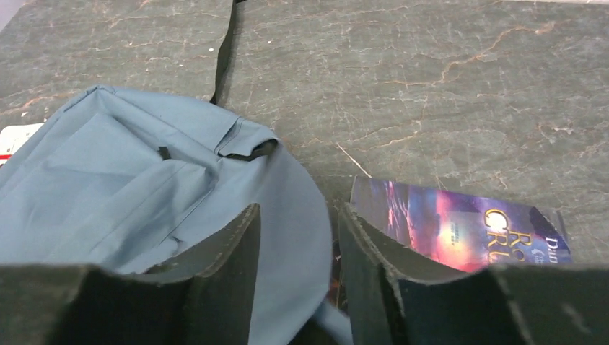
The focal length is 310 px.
- the paperback book located at (460, 224) observed depth: 12 inches.
- distance from camera to the surface at (298, 92): 18 inches.
- 3D distance between the surface at (298, 92) and the paperback book located at (460, 224): 11 inches.
- lens-to-surface at (128, 134) distance: 14 inches.
- distance from the surface at (369, 247) to the surface at (423, 211): 10 inches.
- the surface at (527, 47) ↔ the surface at (70, 61) distance: 29 inches.
- measured depth of the surface at (369, 247): 4 inches.
